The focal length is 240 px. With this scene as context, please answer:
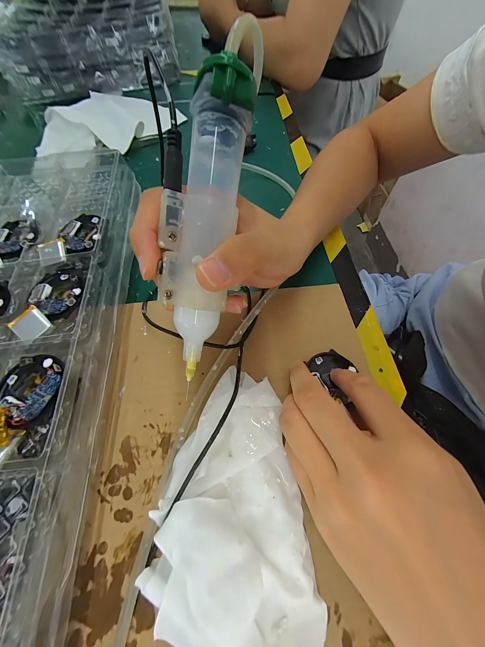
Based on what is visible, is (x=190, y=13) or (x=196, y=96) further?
(x=190, y=13)

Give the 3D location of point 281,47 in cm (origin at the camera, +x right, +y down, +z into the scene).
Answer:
(6.8, -48.2, 41.9)

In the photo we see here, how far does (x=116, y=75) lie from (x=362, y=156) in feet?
1.605

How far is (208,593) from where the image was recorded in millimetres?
107

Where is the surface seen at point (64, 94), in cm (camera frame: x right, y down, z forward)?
(-33.3, -42.7, 44.7)

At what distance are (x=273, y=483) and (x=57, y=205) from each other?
0.995ft

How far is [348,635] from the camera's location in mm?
122

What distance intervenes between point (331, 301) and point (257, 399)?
11.5 centimetres

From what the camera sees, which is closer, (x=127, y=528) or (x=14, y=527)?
(x=14, y=527)

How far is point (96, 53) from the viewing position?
41.0cm

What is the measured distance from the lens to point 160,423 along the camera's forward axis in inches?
6.80

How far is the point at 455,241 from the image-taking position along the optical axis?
0.769 metres

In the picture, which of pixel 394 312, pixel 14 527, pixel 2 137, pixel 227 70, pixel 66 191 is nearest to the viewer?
pixel 227 70

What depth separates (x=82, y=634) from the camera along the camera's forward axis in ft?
0.406

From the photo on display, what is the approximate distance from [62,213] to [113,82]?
1.336ft

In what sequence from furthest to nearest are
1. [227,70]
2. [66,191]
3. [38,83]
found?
[38,83]
[66,191]
[227,70]

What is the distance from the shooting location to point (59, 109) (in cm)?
34.3

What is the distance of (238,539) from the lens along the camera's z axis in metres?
0.123

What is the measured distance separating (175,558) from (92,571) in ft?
0.200

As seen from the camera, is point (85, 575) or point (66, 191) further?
point (66, 191)

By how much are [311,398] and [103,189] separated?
276 millimetres

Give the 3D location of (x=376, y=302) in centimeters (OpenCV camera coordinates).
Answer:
(20.4, -3.2, 36.3)

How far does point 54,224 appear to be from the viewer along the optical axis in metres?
0.224
